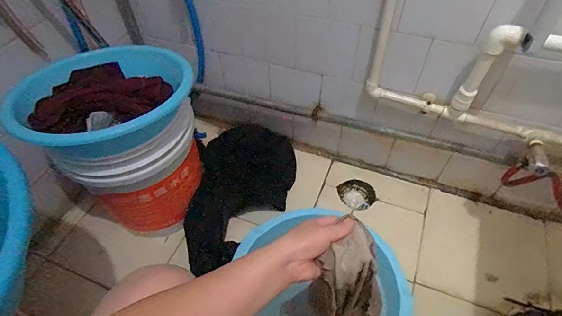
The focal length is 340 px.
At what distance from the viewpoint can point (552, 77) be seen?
0.66 meters

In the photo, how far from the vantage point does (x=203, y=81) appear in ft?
3.34

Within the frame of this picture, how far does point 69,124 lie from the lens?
2.611ft

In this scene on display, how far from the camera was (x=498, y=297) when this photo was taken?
0.80 metres

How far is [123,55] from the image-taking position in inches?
30.78

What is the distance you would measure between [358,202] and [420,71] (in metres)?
0.42

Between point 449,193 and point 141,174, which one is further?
point 449,193

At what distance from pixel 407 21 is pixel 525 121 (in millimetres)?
337

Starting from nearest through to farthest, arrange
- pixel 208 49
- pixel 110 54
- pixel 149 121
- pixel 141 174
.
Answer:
pixel 149 121, pixel 141 174, pixel 110 54, pixel 208 49

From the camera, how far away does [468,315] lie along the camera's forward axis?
78.1 cm

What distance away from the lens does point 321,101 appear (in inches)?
35.81

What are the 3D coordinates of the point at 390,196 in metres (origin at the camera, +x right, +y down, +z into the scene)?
(0.318, 0.112, 0.977)

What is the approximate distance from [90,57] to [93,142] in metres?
0.30

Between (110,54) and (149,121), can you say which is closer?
(149,121)

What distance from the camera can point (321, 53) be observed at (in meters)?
0.82

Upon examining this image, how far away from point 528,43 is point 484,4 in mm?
112

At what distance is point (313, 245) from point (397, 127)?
1.937 feet

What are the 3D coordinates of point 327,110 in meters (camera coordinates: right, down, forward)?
(0.127, -0.129, 0.924)

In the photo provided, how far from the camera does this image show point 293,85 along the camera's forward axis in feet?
3.03

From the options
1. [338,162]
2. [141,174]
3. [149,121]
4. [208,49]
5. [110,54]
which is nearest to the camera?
[149,121]

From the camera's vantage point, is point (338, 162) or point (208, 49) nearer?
point (208, 49)

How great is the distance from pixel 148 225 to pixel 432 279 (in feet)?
2.37

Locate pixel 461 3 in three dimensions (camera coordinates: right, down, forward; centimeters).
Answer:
(33.4, -28.7, 62.2)
